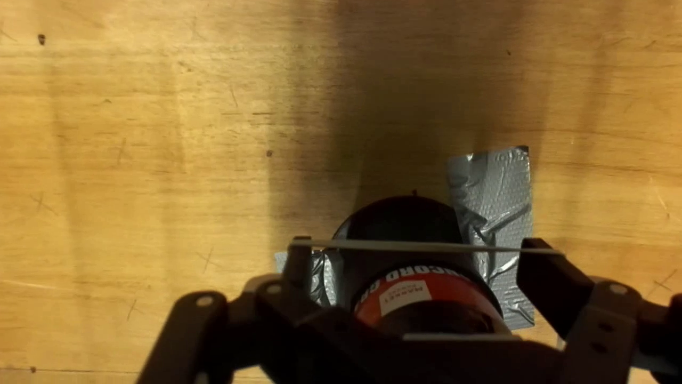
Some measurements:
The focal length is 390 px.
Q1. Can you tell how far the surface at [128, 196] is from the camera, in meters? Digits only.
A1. 0.249

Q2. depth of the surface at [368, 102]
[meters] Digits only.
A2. 0.229

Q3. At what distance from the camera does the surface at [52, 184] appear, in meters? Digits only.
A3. 0.248

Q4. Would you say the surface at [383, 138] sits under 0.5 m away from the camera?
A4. yes

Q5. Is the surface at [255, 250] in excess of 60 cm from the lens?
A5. no

